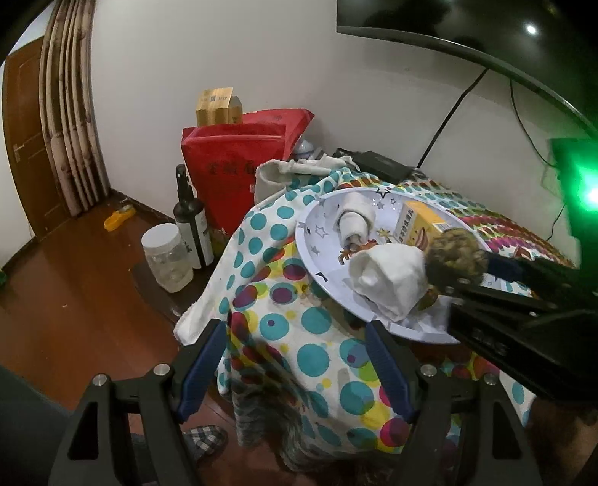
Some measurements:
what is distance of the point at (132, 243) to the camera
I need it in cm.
approx. 124.6 cm

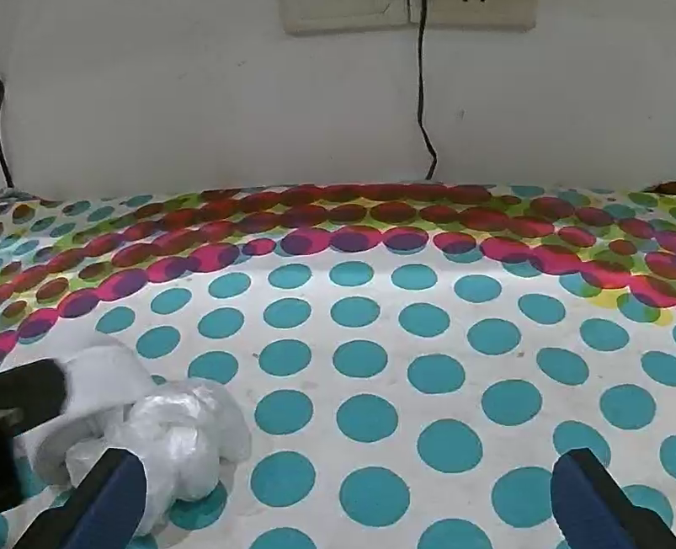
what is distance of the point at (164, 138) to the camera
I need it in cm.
approx. 39.8 cm

